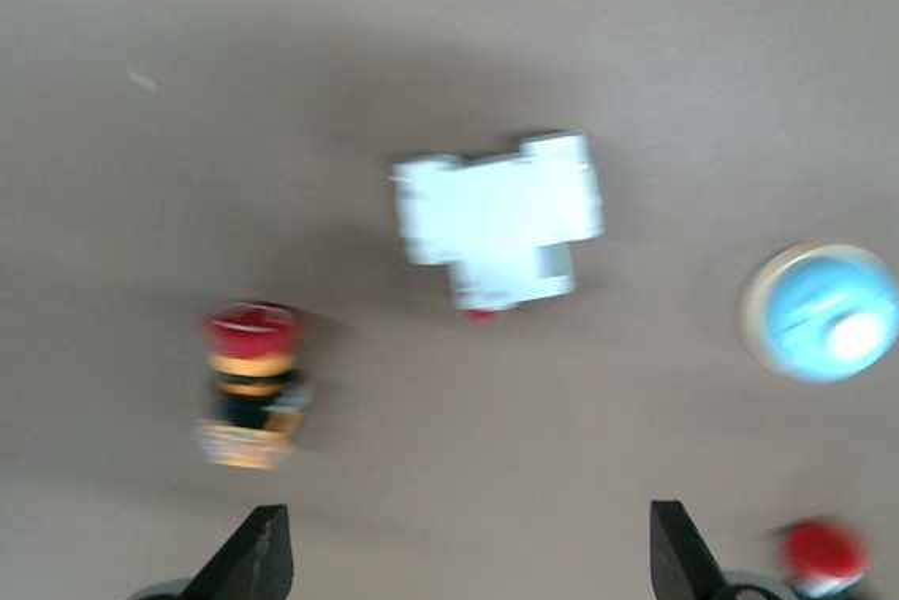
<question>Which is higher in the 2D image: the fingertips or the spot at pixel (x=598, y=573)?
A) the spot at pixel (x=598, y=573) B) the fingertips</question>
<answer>B</answer>
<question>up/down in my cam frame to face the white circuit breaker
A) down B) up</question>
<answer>B</answer>
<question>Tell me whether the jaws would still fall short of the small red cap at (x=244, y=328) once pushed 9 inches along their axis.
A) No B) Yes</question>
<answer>A</answer>
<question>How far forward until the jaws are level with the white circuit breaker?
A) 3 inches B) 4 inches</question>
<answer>B</answer>
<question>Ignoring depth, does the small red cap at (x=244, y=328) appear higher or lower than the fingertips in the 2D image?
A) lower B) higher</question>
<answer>B</answer>
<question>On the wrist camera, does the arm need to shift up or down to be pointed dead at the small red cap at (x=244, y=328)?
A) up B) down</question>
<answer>A</answer>
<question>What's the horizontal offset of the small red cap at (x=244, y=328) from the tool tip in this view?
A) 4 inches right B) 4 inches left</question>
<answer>B</answer>
